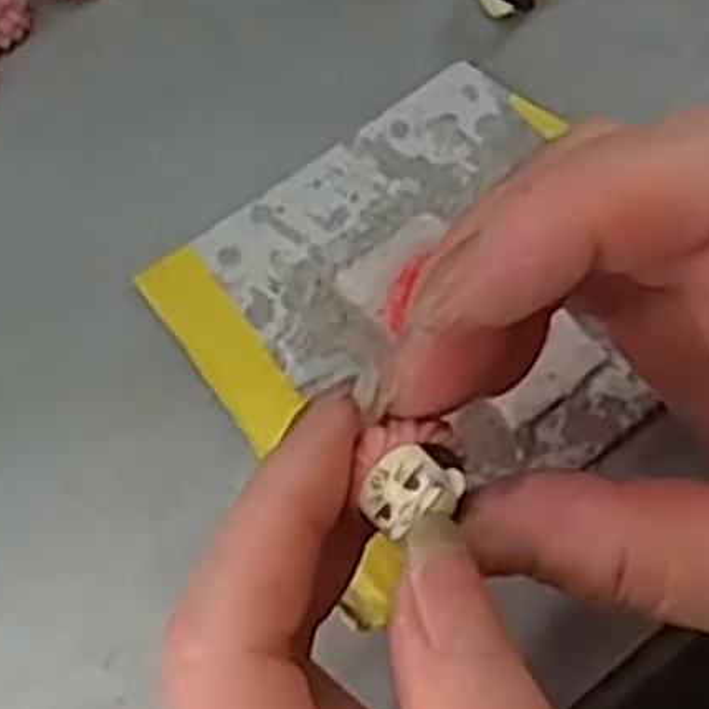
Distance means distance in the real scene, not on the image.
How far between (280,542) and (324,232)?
10.9cm

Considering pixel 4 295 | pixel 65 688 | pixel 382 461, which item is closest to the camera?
pixel 382 461

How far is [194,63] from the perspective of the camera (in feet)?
0.924

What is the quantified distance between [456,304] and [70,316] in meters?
0.122

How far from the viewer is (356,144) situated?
0.276 metres

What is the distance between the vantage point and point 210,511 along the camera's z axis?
24.6 centimetres

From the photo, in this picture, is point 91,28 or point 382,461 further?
point 91,28

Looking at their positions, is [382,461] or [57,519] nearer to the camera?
[382,461]

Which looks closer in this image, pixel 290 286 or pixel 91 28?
pixel 290 286

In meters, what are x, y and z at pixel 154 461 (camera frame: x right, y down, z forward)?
(-0.042, 0.022, 0.250)

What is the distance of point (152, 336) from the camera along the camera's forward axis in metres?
0.257

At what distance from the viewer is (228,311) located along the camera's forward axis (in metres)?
0.259

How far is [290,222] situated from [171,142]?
3.4cm

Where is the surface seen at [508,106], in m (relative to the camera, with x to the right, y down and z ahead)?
(0.034, -0.056, 0.279)

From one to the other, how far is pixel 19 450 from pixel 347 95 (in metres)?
0.110

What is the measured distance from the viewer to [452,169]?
27.3 centimetres

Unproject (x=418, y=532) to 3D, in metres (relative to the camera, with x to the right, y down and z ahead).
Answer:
(0.009, 0.026, 0.177)

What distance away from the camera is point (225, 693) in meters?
0.163

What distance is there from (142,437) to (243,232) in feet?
0.168

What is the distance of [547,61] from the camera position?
0.941 feet

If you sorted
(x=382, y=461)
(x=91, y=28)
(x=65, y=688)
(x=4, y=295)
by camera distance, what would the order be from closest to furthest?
(x=382, y=461), (x=65, y=688), (x=4, y=295), (x=91, y=28)

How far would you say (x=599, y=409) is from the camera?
0.254 meters

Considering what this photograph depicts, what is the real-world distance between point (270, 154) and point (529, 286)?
127 millimetres
